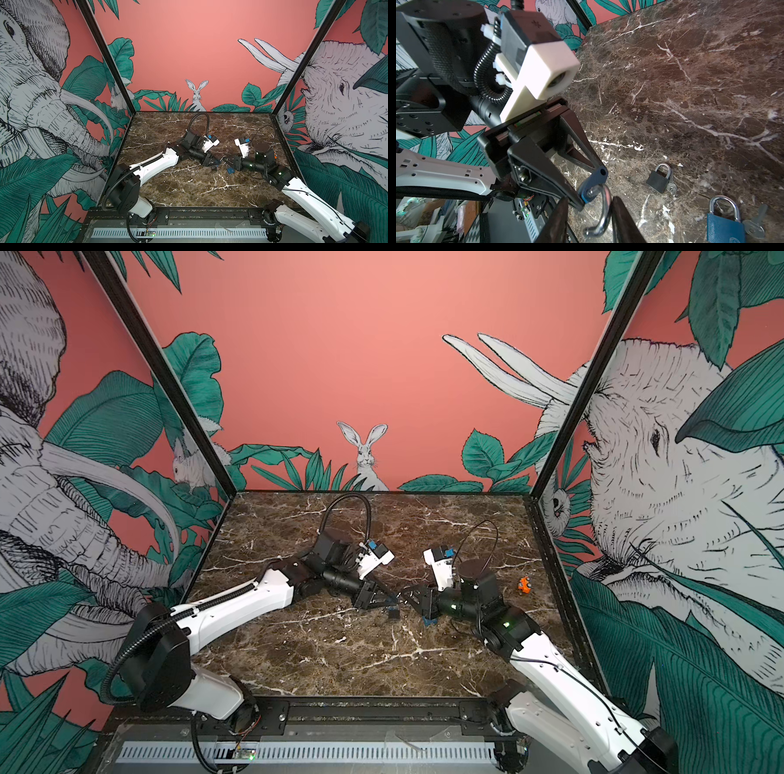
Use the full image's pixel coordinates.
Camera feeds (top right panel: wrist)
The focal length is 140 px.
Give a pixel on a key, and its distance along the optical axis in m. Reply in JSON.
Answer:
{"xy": [671, 187], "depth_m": 0.250}

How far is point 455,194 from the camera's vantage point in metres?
0.599

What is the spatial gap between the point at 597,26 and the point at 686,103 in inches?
23.94

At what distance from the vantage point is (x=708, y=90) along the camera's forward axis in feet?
0.894

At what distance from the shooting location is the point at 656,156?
0.287 m

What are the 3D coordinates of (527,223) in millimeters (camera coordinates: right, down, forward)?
(-202, 299, 447)

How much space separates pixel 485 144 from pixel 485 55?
0.074m

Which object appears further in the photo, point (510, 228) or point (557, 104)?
point (510, 228)

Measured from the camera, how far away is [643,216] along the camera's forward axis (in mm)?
259

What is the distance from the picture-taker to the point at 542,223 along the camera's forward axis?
41.0cm

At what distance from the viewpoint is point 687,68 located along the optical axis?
12.51 inches

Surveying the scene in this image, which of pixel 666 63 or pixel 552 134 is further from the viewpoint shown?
pixel 666 63

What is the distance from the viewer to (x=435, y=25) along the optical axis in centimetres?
10.7

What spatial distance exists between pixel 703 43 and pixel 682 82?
10.2 centimetres

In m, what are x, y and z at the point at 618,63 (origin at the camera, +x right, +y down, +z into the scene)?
(0.108, -0.208, 0.480)

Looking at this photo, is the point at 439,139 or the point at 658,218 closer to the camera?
the point at 658,218

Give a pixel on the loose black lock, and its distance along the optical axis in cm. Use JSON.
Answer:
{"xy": [658, 181], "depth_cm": 25.6}

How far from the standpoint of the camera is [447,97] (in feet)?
0.519
